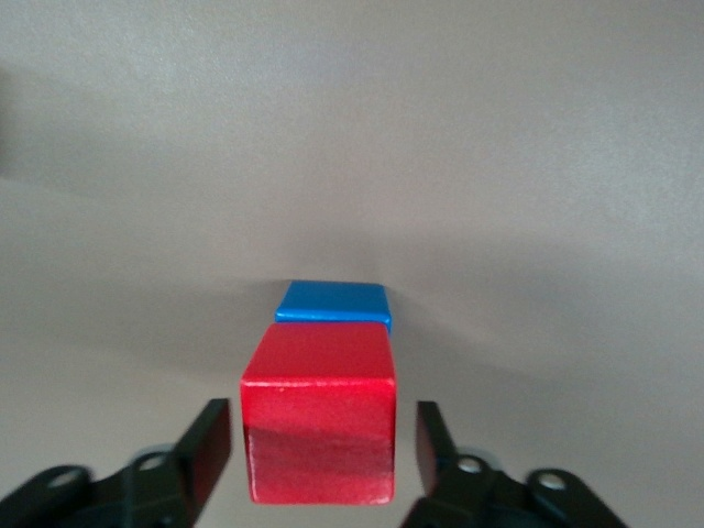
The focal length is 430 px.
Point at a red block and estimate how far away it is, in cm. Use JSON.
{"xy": [319, 422], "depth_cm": 13.7}
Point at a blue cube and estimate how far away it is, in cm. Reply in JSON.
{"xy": [334, 303], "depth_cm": 19.6}
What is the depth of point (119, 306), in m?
0.228
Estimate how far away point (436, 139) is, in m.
0.210
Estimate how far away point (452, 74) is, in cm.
20.3
